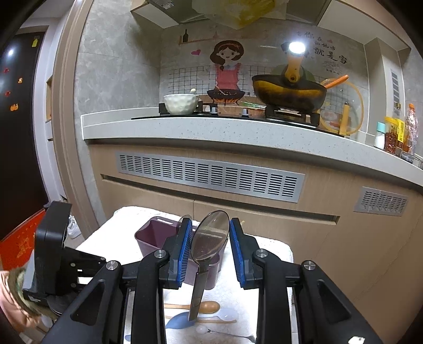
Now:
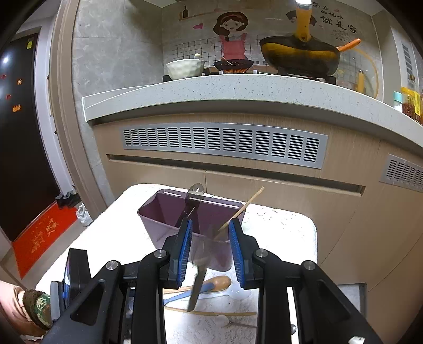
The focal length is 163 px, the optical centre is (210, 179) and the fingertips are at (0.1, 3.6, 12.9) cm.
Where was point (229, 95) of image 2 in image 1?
[219, 137]
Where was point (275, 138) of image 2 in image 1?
[257, 176]
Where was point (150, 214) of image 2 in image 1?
[145, 238]
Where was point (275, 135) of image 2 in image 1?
[257, 174]
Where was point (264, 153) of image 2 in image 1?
[247, 189]
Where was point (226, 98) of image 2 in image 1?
[217, 140]
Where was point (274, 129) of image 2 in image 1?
[257, 168]
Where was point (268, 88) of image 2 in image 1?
[254, 133]
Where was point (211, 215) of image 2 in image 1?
[200, 239]
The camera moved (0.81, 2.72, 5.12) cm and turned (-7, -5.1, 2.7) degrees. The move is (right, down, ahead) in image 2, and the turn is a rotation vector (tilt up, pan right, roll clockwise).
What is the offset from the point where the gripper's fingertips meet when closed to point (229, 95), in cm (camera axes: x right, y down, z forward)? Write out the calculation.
Match in image 1: (219, 137)
Lens distortion: too large to triangulate
Depth by eye ≈ 29.0 cm
Right of the camera ≈ 3.8 cm
Down from the camera ≈ -16.6 cm
Offset = (right, down, depth) - fingertips = (3.8, -16.6, 29.0) - (0.1, 3.6, 12.9) = (3.7, -20.2, 16.1) cm
Between the fingers? no
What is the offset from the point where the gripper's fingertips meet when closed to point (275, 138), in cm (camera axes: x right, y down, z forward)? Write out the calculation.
Match in image 1: (257, 176)
Lens distortion: too large to triangulate
Depth by eye ≈ 32.2 cm
Right of the camera ≈ 13.9 cm
Down from the camera ≈ -8.8 cm
Offset = (right, down, depth) - fingertips = (13.9, -8.8, 32.2) - (0.1, 3.6, 12.9) = (13.8, -12.4, 19.3) cm
Between the fingers? no
